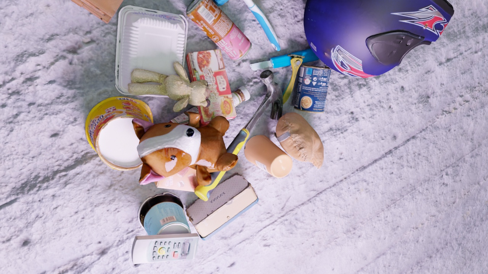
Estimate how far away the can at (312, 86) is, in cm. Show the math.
Edge pixels: (315, 66), (308, 112)
Real size parallel to the image plane ≈ 11.5 cm
Size in pixels = sqrt((315 - 308)^2 + (112 - 66)^2) = 47 px
Focal length ≈ 350 px
Distance from the camera = focal length * real size / size in pixels = 350 * 11.5 / 47 = 85.6 cm
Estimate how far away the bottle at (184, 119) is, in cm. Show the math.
Edge pixels: (173, 122), (247, 90)
Real size parallel to the image plane ≈ 18.2 cm
Size in pixels = sqrt((247 - 173)^2 + (122 - 90)^2) = 81 px
Distance from the camera = focal length * real size / size in pixels = 350 * 18.2 / 81 = 78.6 cm
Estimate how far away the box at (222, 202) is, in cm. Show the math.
Edge pixels: (193, 225), (251, 184)
Real size parallel to the image plane ≈ 17.2 cm
Size in pixels = sqrt((251 - 193)^2 + (225 - 184)^2) = 71 px
Distance from the camera = focal length * real size / size in pixels = 350 * 17.2 / 71 = 84.8 cm
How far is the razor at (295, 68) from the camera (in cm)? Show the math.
Edge pixels: (300, 55), (283, 103)
Real size parallel to the image plane ≈ 12.5 cm
Size in pixels = sqrt((300 - 283)^2 + (103 - 55)^2) = 51 px
Distance from the camera = focal length * real size / size in pixels = 350 * 12.5 / 51 = 85.8 cm
